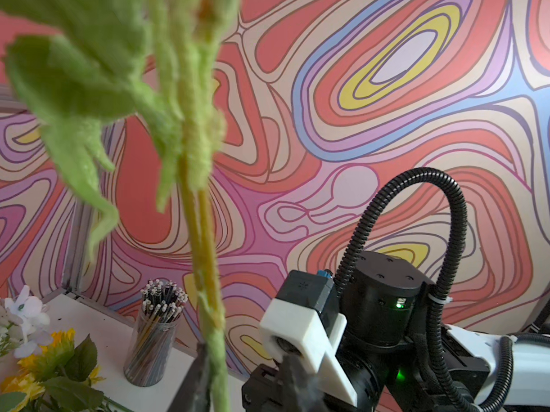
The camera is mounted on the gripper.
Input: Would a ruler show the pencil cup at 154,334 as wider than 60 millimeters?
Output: Yes
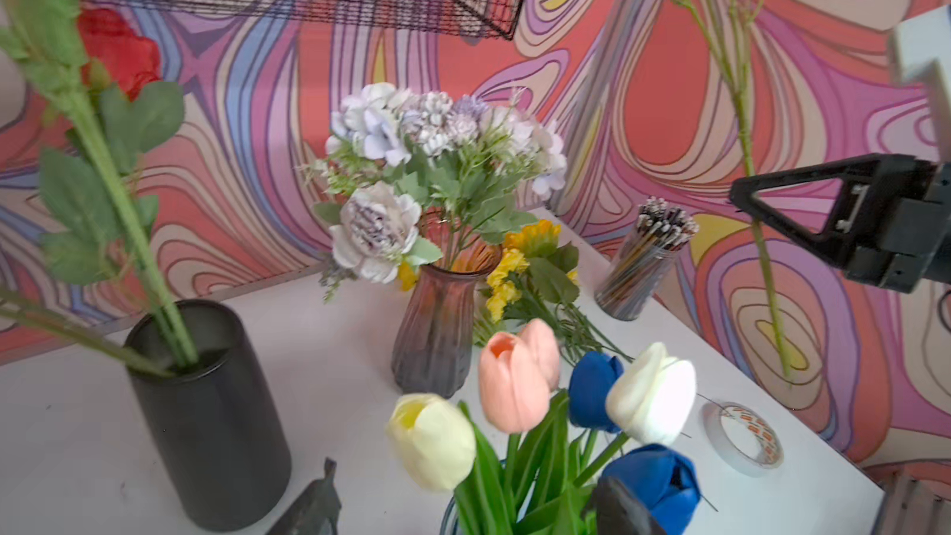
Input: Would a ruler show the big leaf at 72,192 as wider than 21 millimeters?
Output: Yes
